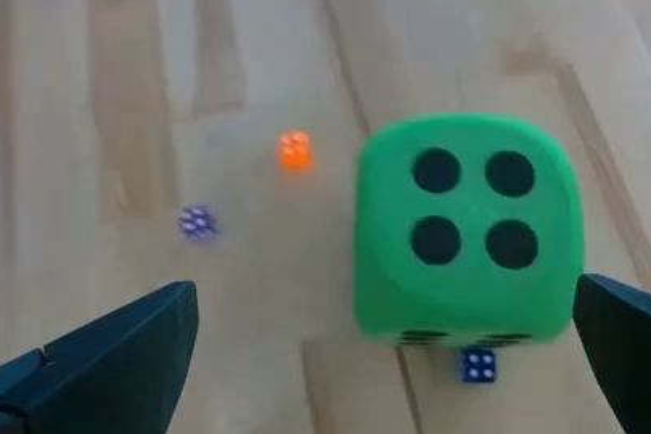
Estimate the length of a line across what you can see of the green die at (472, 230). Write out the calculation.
Real span ≈ 7.6 cm
Opposite edges: (356, 230), (582, 230)
Apparent span = 582 - 356 = 226 px
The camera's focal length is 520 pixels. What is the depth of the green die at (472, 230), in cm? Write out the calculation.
Distance = focal length * real span / apparent span = 520 * 7.6 / 226 = 17.5 cm
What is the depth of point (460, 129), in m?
0.188
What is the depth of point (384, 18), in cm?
30.1
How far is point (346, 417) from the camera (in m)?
0.231
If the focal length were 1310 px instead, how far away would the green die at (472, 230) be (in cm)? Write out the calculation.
Distance = focal length * real span / apparent span = 1310 * 7.6 / 226 = 44.1 cm
